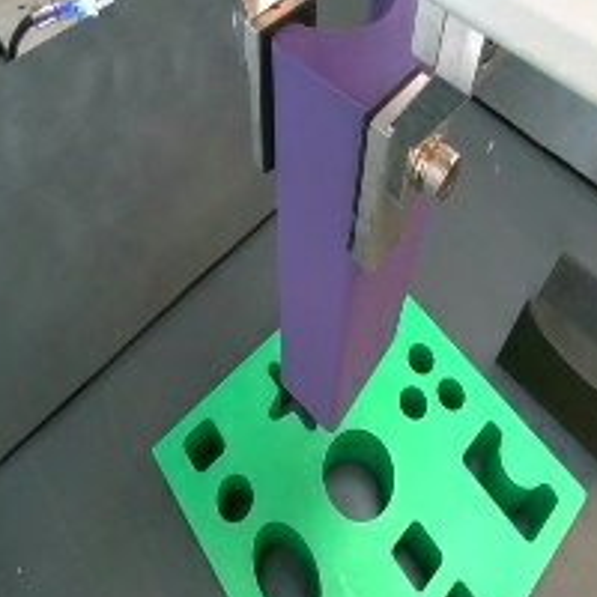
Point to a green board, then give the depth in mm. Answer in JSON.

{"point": [491, 541], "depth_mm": 328}

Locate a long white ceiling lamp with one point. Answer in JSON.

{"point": null}

